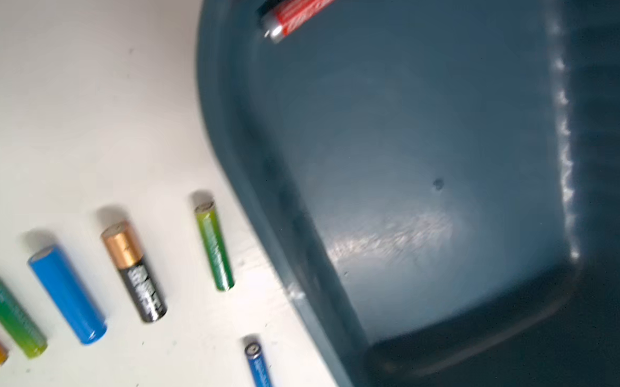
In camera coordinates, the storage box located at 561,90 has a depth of 185 millimeters.
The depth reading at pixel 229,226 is 174 millimeters.
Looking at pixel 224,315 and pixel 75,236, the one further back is pixel 224,315.
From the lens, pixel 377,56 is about 161 millimeters away.
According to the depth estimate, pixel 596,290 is 215 millimeters from the camera.
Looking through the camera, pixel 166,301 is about 180 millimeters away.
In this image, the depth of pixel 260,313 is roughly 194 millimeters.
